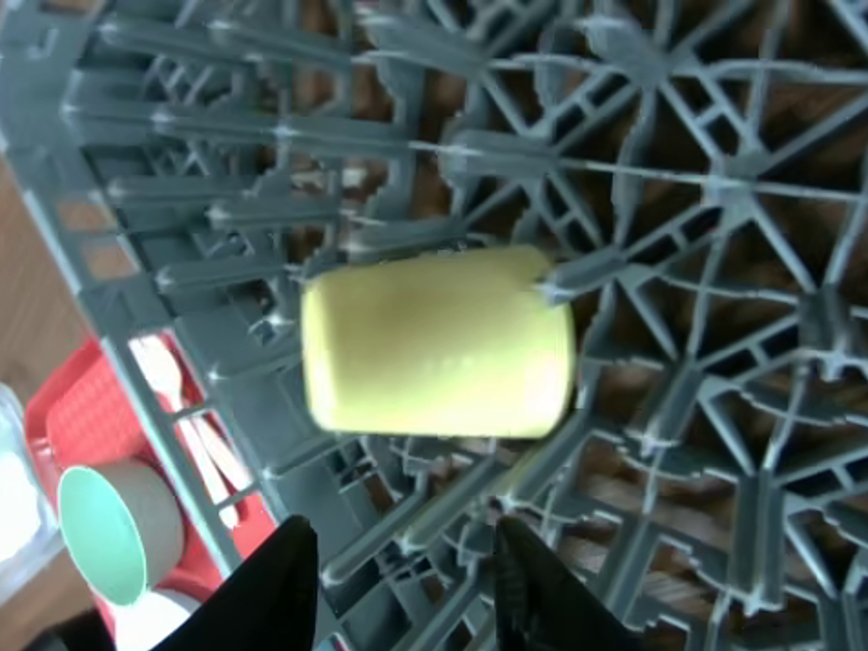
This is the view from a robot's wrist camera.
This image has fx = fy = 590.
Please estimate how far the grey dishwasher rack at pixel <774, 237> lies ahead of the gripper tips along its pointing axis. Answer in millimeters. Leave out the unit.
131

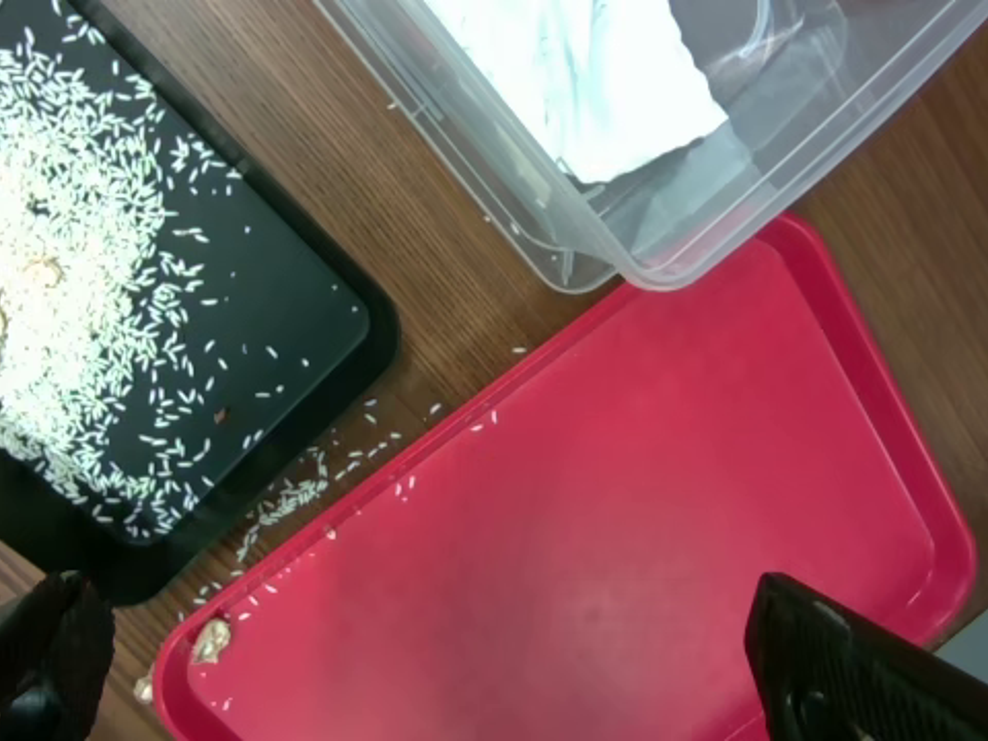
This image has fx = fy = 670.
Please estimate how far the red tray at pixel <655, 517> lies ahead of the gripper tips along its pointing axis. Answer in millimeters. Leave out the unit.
227

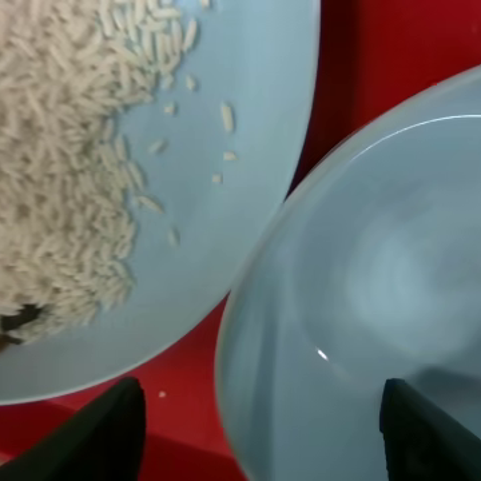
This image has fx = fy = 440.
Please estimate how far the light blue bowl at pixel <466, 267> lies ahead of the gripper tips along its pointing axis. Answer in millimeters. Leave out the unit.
39

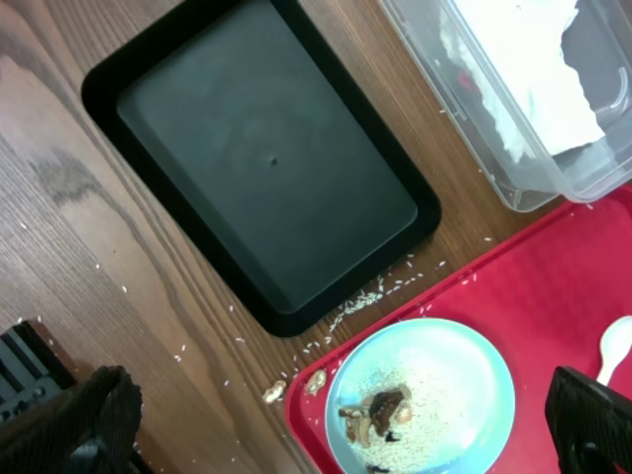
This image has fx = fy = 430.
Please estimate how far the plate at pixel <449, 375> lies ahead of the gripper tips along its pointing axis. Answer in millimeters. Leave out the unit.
250

